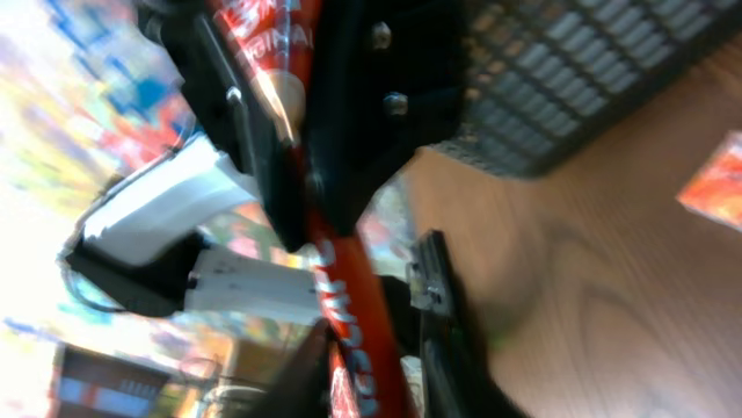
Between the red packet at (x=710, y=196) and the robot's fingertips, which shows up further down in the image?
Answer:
The robot's fingertips.
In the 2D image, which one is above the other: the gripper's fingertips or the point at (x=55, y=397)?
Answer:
The gripper's fingertips.
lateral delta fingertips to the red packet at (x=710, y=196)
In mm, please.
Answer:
Right: 289 millimetres.
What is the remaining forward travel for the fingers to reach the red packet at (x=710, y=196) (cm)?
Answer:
22.2 centimetres.
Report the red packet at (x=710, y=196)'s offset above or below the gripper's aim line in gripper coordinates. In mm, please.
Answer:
Down: 52 millimetres.
